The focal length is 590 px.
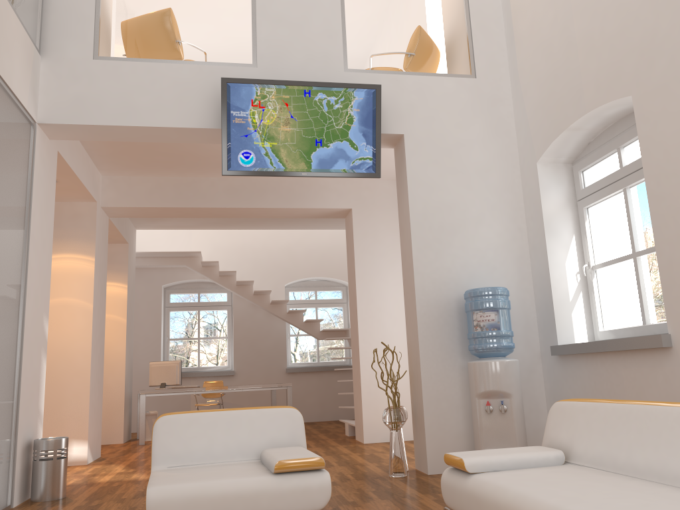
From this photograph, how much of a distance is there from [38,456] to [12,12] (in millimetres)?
3341

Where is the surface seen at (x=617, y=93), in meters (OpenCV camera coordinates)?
(1.97, -1.15, 4.17)

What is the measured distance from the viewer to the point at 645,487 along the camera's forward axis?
2251 millimetres

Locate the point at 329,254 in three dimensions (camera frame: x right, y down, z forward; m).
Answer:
(-0.20, -0.02, 11.71)

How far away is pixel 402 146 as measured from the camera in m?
5.49

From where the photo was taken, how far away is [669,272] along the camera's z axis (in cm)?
369

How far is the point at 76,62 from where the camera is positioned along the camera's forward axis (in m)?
5.03

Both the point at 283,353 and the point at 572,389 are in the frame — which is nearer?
the point at 572,389

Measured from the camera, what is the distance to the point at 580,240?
5196 mm

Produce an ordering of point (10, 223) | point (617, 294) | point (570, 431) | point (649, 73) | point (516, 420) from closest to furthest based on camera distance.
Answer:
point (570, 431) → point (649, 73) → point (10, 223) → point (516, 420) → point (617, 294)

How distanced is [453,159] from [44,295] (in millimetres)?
3817

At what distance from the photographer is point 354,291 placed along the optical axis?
303 inches

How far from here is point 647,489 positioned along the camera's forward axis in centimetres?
221

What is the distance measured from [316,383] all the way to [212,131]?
274 inches

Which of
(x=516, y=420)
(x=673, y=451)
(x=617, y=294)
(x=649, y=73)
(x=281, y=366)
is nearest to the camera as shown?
(x=673, y=451)

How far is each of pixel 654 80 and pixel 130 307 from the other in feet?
25.9

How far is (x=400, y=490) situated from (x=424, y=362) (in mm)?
1136

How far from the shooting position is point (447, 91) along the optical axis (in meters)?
5.62

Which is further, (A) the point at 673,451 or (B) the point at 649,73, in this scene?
(B) the point at 649,73

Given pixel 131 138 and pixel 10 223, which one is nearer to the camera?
pixel 10 223

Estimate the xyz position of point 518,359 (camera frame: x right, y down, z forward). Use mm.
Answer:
(1578, 922, 5192)

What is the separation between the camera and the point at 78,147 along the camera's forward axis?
6.21 meters

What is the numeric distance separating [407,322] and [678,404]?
3.09 metres
